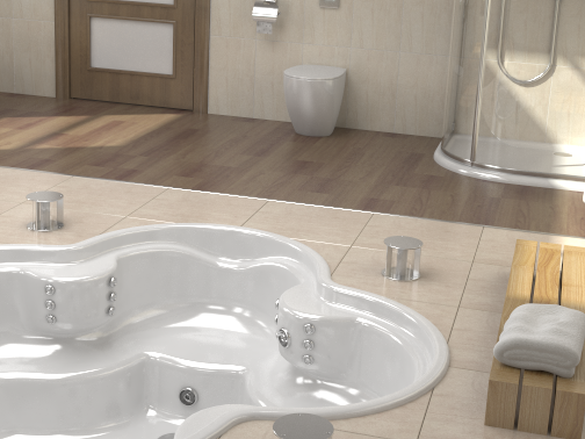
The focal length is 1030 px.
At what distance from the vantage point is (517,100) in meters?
5.21

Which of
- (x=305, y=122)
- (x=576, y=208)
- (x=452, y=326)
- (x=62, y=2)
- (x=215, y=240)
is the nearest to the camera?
(x=452, y=326)

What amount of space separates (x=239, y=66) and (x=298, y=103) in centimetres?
70

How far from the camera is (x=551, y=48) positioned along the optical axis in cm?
509

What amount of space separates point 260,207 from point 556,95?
5.39 ft

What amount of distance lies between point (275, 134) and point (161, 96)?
3.17ft

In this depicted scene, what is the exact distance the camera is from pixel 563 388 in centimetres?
278

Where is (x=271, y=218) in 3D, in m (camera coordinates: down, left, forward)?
(0.00, 0.09, 4.55)

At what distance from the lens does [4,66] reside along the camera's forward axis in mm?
6904

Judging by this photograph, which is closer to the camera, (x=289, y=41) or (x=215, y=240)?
(x=215, y=240)

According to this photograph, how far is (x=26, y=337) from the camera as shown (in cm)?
404

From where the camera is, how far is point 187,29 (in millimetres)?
6504

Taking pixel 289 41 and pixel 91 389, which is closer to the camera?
pixel 91 389

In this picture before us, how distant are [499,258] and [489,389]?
4.71 feet

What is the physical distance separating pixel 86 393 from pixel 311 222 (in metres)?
1.23

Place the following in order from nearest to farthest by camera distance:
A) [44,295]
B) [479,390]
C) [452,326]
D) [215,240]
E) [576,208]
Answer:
[479,390] < [452,326] < [44,295] < [215,240] < [576,208]

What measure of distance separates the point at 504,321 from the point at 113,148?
301 centimetres

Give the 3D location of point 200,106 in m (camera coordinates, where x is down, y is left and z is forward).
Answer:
(-0.73, 0.59, 6.60)

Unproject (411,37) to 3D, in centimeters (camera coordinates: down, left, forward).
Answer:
(-109, -71, 613)

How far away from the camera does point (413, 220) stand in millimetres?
4628

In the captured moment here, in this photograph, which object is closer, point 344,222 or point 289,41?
point 344,222

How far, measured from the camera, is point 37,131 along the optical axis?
5.91 meters

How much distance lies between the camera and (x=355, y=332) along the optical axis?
3.67 m
